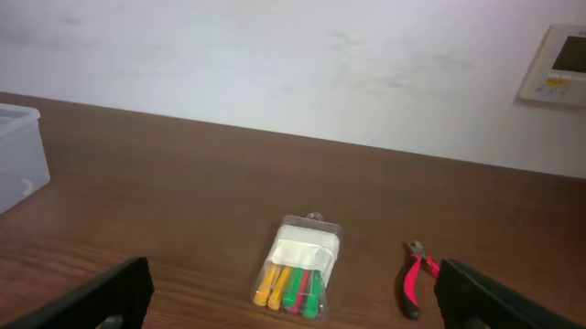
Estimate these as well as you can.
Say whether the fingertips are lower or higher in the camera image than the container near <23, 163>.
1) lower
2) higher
1) lower
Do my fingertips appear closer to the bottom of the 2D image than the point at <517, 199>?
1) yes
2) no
1) yes
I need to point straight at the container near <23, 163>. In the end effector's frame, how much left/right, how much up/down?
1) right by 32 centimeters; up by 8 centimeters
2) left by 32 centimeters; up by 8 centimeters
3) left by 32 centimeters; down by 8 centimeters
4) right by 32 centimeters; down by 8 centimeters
3) left by 32 centimeters; down by 8 centimeters
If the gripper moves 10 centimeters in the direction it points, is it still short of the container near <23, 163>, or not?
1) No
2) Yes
2) Yes
